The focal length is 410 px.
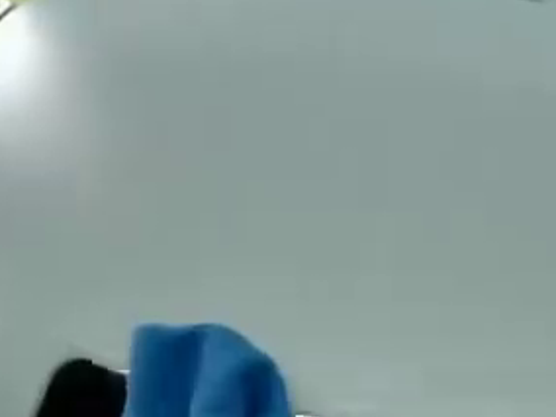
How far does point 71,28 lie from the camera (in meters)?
0.401

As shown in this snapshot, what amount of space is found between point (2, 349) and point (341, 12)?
1.043 feet

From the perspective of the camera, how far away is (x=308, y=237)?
174 millimetres

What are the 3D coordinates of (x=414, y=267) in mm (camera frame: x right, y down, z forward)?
(55, 21, 158)

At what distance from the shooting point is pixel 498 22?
0.882 feet

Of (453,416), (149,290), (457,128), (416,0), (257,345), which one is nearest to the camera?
(453,416)

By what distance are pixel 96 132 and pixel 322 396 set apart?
0.214m

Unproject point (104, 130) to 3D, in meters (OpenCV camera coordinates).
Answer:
(-0.110, -0.055, 0.250)

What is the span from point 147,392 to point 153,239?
0.296 ft

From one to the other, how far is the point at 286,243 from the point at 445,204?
73mm

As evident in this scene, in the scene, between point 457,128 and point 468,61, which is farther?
point 468,61

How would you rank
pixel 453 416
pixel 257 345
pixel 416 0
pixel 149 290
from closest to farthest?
pixel 453 416 → pixel 257 345 → pixel 149 290 → pixel 416 0

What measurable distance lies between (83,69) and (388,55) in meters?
0.247

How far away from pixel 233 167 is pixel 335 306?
0.090 metres

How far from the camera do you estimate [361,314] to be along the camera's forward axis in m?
0.149

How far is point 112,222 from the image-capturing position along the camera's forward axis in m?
0.198

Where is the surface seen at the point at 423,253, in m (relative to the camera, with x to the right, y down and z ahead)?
(0.060, 0.016, 0.161)

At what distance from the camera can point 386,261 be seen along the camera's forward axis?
16.1cm

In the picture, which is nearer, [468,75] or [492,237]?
[492,237]

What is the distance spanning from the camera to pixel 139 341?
0.116 metres

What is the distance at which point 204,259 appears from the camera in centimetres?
17.5

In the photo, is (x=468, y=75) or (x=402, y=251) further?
(x=468, y=75)

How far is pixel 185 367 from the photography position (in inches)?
4.40
